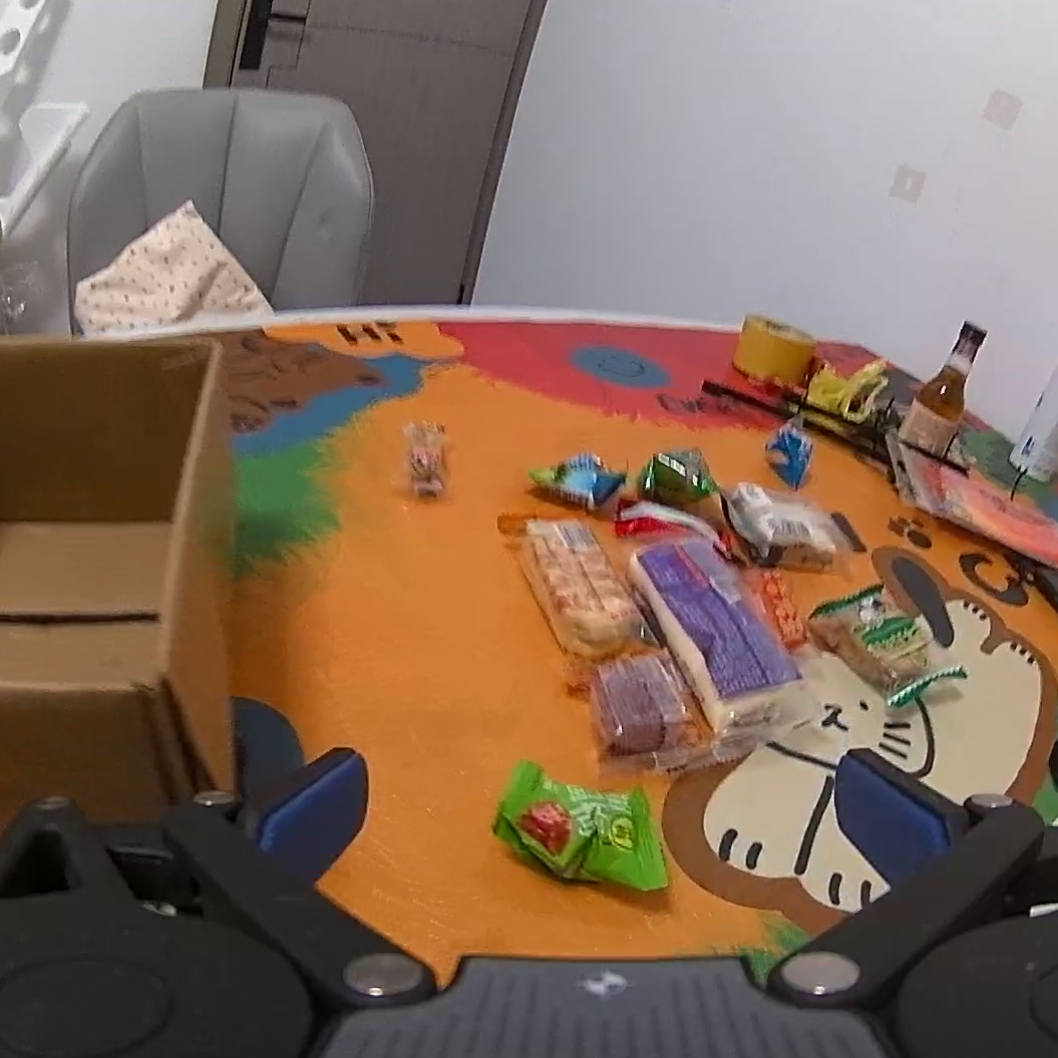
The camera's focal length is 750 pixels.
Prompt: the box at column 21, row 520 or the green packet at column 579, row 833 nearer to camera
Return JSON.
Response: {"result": "green packet"}

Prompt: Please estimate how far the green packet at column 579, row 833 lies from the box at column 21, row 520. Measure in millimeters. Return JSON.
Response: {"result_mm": 306}

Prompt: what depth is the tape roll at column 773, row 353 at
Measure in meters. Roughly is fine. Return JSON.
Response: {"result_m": 0.71}

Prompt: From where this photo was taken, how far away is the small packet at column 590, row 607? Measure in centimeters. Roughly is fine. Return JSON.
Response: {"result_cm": 34}

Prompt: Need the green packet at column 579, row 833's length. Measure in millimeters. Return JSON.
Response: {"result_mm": 58}

